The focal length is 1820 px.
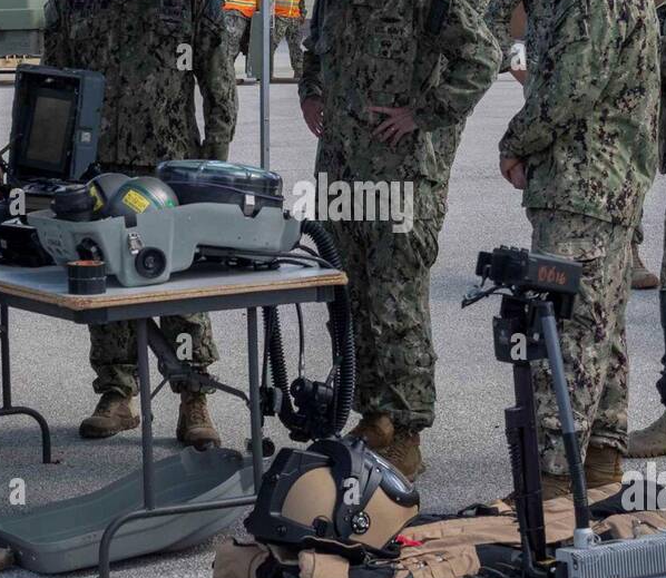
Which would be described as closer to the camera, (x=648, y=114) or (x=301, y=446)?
(x=648, y=114)

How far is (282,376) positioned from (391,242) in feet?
2.13

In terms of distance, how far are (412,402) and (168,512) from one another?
133 cm

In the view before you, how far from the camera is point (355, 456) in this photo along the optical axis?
513 centimetres

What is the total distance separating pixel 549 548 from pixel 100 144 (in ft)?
10.0

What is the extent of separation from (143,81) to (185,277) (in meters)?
1.51

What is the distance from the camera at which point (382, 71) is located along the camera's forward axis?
6.43 meters

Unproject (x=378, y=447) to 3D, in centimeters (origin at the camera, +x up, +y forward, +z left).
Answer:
(-56, 651, -16)

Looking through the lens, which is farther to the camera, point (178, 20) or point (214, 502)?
point (178, 20)

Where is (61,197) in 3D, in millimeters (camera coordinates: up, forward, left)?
(266, 5306, 789)

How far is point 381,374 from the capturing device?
6.50m

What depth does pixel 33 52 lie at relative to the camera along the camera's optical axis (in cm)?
2115

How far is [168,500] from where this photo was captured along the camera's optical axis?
588 cm

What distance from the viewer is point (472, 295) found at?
4131 mm

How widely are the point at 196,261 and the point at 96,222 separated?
1.47ft

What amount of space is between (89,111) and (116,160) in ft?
3.31

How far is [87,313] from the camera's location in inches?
201

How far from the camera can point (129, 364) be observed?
23.6ft

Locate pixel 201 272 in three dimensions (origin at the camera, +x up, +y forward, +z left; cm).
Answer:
(5, 557, 40)

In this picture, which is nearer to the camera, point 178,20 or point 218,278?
point 218,278

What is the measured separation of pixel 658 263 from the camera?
10986 mm
